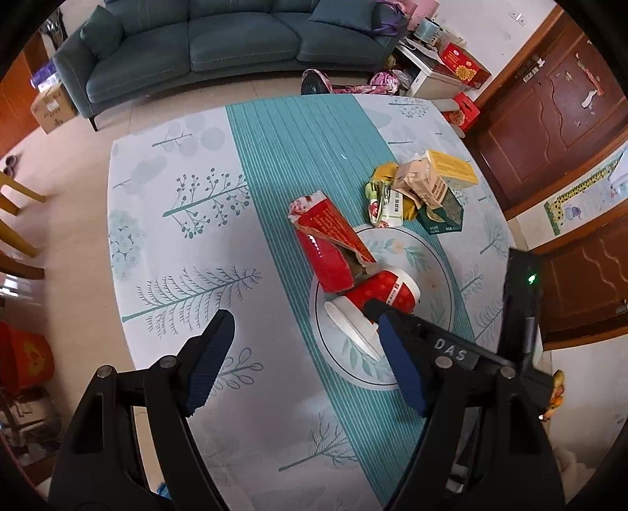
With the gripper fingers opening to 8cm, is the torn red carton at [338, 256] narrow enough to fit between them? Return JSON. Answer: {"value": true}
For the red paper cup at [391, 286] to reach the location of the torn red carton at [338, 256], what distances along the camera's left/right, up/down and forward/back are needed? Answer in centimetres. Positive means left and up and forward. Return JSON. Answer: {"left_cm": 5.4, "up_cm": 3.0, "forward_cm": 0.6}
